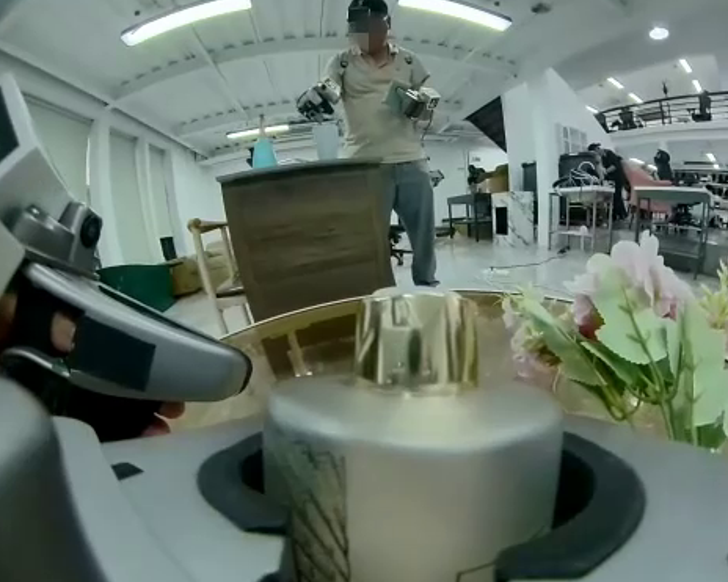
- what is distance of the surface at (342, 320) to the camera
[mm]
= 372
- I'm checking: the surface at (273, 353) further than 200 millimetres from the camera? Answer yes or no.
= yes
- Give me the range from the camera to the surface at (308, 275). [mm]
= 714
